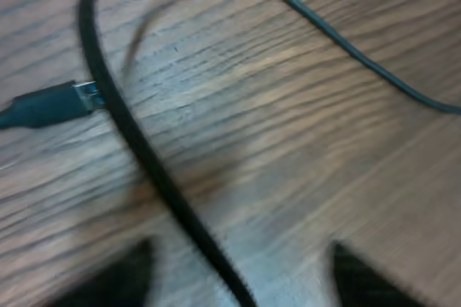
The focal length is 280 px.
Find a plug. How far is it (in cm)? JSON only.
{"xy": [54, 104], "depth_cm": 11.8}
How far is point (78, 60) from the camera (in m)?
0.125
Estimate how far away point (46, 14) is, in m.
0.122
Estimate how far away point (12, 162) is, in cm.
11.9
